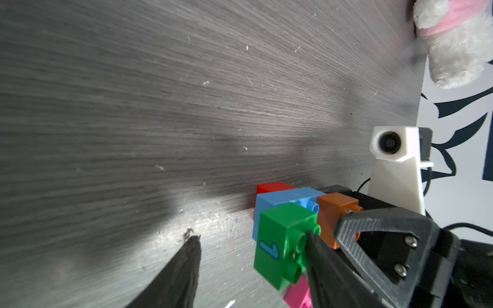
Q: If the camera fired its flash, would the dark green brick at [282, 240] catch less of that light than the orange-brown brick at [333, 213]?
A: no
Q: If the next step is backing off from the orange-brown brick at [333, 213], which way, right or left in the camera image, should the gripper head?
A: left
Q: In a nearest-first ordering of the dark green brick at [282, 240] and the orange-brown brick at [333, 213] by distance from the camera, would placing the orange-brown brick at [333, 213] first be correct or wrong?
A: wrong
